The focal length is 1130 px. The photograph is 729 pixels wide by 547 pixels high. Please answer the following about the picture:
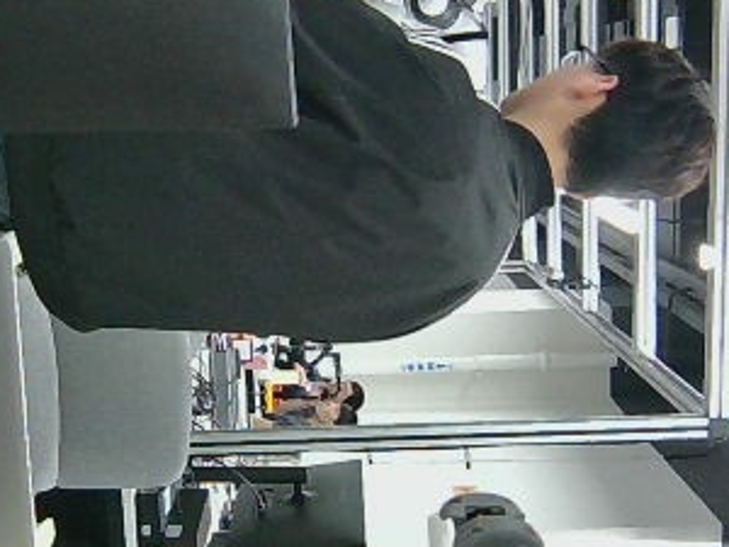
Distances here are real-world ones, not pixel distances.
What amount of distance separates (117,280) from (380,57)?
1.186 ft

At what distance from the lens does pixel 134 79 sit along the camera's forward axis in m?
0.69

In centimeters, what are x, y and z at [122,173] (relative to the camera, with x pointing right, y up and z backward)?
(-24.9, 10.3, -115.2)

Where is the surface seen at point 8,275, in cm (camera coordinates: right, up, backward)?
(-25.0, -0.2, -77.8)

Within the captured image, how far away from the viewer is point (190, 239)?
115.8cm

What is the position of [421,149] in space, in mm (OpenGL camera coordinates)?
(57, 125, -1160)

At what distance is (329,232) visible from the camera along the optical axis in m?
1.16

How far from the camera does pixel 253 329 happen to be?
123.9cm

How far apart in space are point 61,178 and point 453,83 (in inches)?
16.52

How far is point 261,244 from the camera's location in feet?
3.80

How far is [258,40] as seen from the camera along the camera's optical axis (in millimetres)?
674

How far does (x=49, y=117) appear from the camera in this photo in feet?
2.33

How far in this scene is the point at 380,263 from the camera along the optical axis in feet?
3.86

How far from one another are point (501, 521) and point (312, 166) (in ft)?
3.18

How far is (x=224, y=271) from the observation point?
1.17 meters
